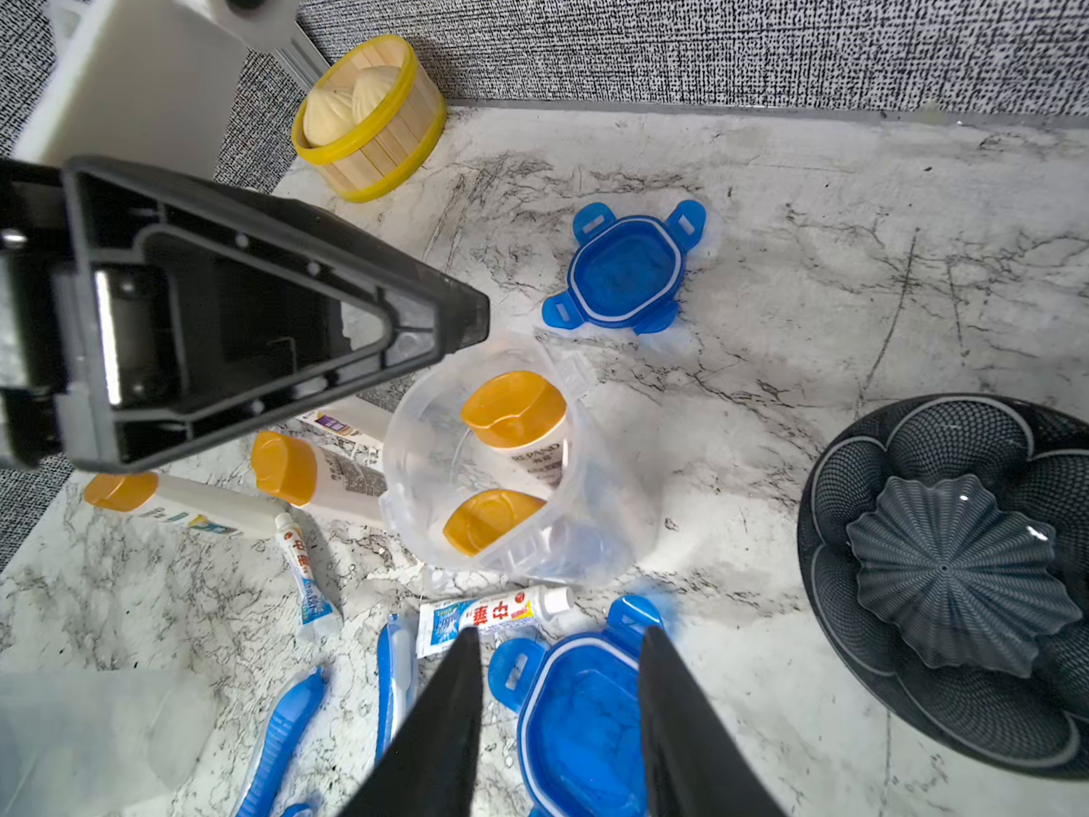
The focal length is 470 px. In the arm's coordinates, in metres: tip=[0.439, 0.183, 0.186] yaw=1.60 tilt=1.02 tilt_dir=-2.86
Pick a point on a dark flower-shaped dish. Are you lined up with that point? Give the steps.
Dark flower-shaped dish: pixel (1010, 577)
Spot straight below the gripper: (693, 665)
Offset right in the image ≈ 0.132 m
Offset up in the image ≈ 0.028 m
Image right, in the arm's axes = (cos(yaw), sin(yaw)) = (cos(1.60), sin(1.60)) = (-0.029, 1.000)
Image up, in the arm's axes = (-sin(yaw), cos(yaw)) = (-1.000, -0.029)
Move = offset right · image right + offset up · image up = 0.132 · (-0.029, 1.000) + 0.028 · (-1.000, -0.029) = (-0.032, 0.131) m
Goal = tip + move = (0.439, 0.183) + (-0.032, 0.131) = (0.407, 0.314) m
Length of the move = √((-0.032)² + 0.131²) = 0.135 m
Lined up (within 0.02 m)? 0.135 ≥ 0.02, so no
